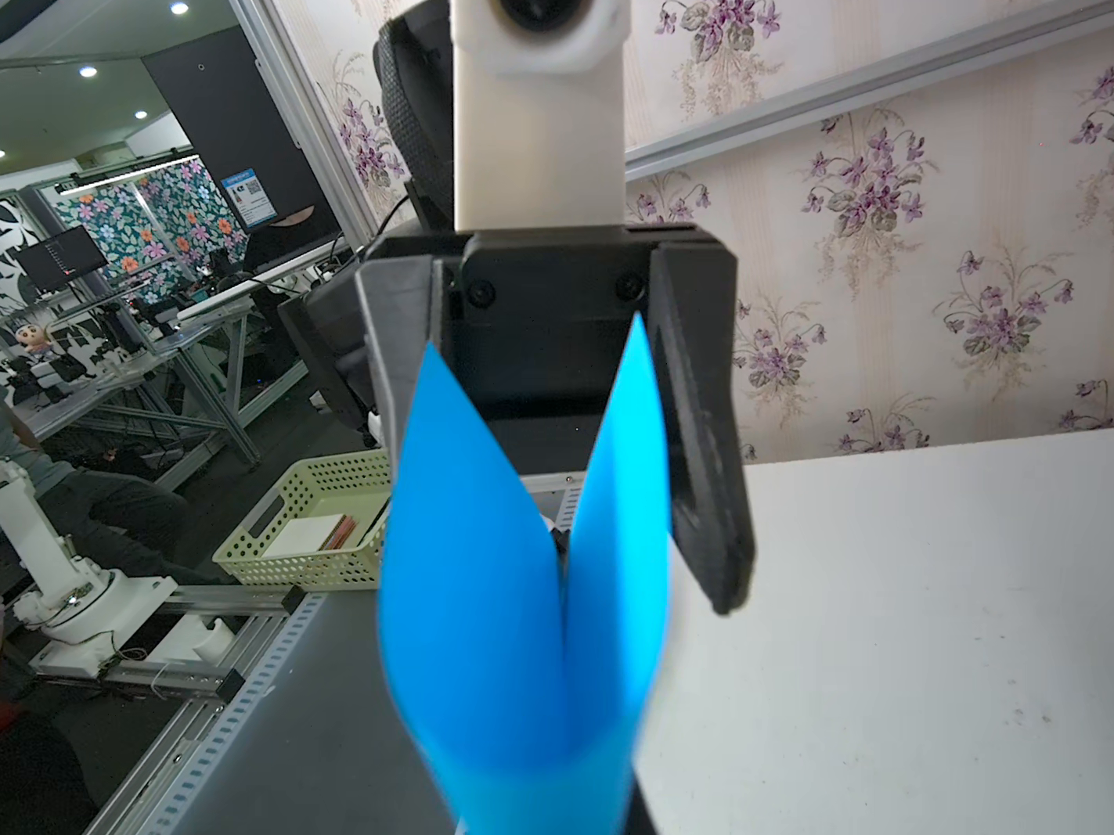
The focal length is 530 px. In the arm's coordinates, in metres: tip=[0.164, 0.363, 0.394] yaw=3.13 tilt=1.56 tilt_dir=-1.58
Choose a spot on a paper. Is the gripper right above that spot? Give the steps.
Paper: pixel (517, 666)
Where the gripper would land: below the image
Error right in the image ≈ 0.003 m
Error up in the image ≈ -0.015 m, after correcting for the viewing angle (in raw pixels, the point is above the landing spot)
Image right, in the arm's axes = (cos(yaw), sin(yaw)) = (cos(3.13), sin(3.13)) = (-1.000, 0.012)
Image up, in the arm's axes = (-sin(yaw), cos(yaw)) = (-0.012, -1.000)
Move = error right × image right + error up × image up = 0.003 × (-1.000, 0.012) + (-0.015) × (-0.012, -1.000) = (-0.003, 0.015) m
New position = tip + move = (0.164, 0.363) + (-0.003, 0.015) = (0.161, 0.378) m
Length of the move = √((-0.003)² + 0.015²) = 0.015 m
Lined up (within 0.02 m)? 0.015 < 0.02, so yes
